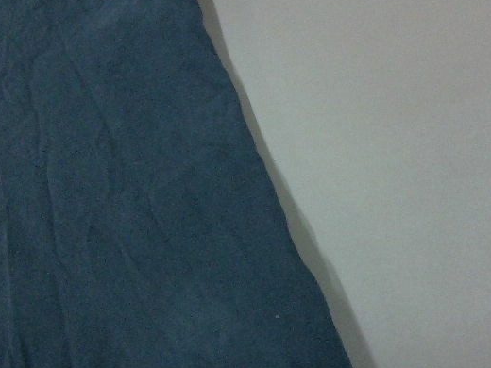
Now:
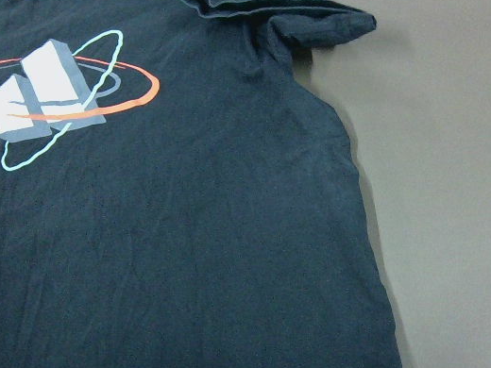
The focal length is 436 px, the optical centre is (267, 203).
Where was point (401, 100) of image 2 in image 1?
out of view
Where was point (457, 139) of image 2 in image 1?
out of view
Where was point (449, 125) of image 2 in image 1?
out of view
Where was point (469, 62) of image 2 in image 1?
out of view
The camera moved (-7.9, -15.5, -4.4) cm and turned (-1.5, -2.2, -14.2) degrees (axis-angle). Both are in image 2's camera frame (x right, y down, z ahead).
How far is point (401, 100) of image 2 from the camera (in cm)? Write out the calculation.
In image 1: out of view, so can't triangulate
Depth by eye: about 34.6 cm
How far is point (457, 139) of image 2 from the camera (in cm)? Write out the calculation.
In image 1: out of view, so can't triangulate
Depth by eye: about 32.4 cm
